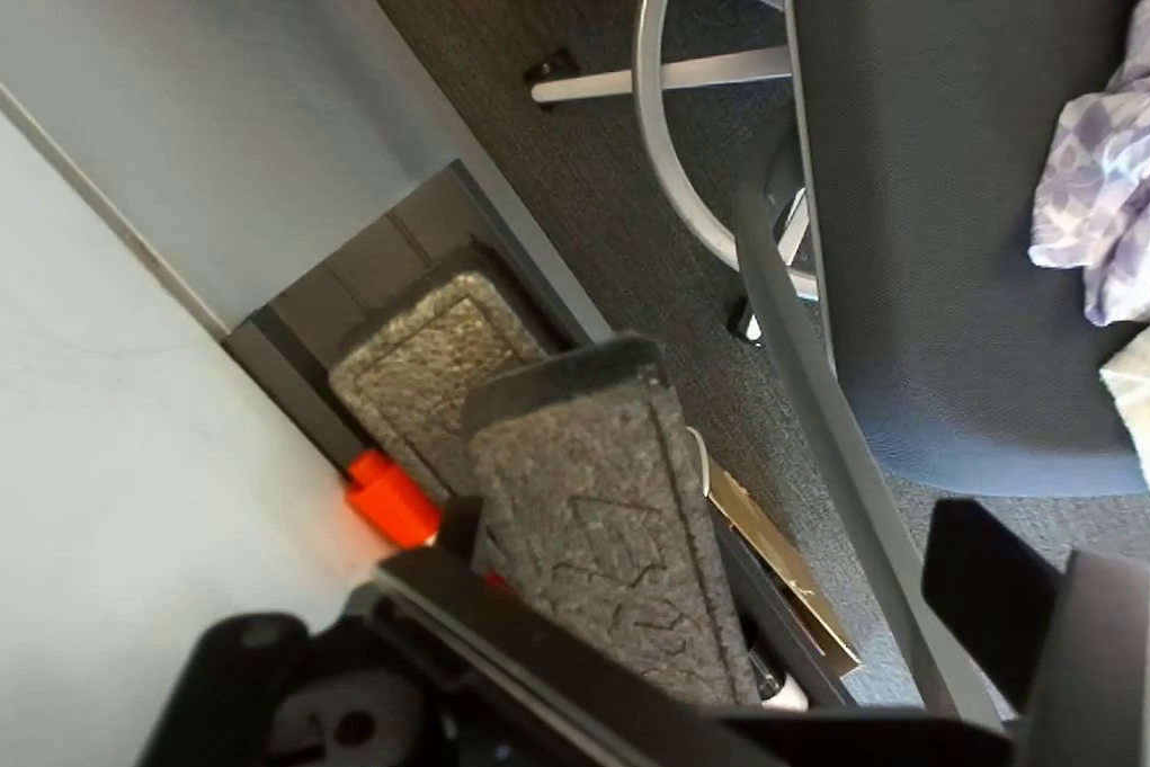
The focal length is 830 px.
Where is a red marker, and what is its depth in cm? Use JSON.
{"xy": [392, 498], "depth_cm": 22.2}
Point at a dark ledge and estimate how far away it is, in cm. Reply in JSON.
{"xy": [368, 271], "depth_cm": 22.0}
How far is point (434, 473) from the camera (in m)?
0.220
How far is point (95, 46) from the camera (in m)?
0.256
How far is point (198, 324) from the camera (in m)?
0.212
